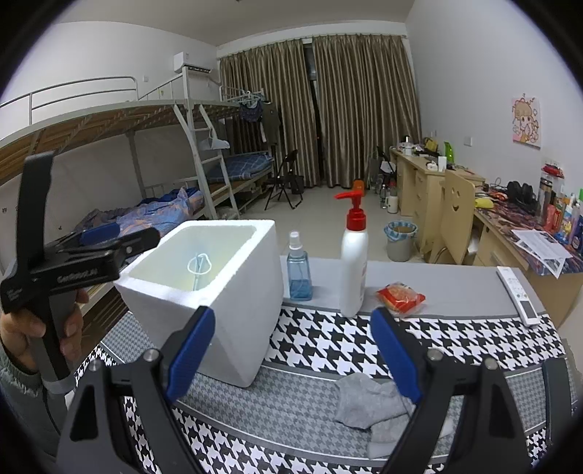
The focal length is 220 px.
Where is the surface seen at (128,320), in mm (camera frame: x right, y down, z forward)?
(-349, 153, 366)

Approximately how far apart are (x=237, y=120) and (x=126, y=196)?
96.51 inches

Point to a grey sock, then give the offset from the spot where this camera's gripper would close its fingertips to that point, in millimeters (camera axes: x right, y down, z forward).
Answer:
(368, 401), offset (84, 135, 67)

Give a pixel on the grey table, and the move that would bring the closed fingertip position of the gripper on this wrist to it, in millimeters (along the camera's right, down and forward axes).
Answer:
(456,284), offset (333, 38, 233)

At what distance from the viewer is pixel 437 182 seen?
1.36 m

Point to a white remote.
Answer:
(517, 294)

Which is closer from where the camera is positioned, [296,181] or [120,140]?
[120,140]

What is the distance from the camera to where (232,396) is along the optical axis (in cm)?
24.2

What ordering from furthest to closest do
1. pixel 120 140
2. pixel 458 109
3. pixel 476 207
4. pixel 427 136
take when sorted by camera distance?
pixel 427 136
pixel 120 140
pixel 458 109
pixel 476 207

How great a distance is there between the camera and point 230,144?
3.69m

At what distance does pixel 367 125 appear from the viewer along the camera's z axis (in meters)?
3.02

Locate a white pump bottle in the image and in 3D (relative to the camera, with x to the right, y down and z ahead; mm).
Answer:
(353, 270), at (85, 30, 299)

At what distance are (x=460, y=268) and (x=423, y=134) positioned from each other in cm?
331.1

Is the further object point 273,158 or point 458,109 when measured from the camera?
point 273,158

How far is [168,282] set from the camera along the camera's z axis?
303mm

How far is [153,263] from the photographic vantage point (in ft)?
0.90

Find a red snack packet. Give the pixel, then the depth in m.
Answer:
[401, 296], 0.337 m

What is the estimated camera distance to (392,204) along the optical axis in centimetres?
249.7

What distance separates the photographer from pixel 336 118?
308.5 centimetres

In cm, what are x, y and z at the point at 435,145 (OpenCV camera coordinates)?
(178.6, -128.1, 214.4)

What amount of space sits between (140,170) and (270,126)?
205.7cm

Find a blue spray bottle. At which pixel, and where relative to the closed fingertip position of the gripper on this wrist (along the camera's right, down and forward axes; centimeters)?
(300, 272), offset (1.2, 0.3, 24.4)

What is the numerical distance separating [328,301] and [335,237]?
5.916 ft
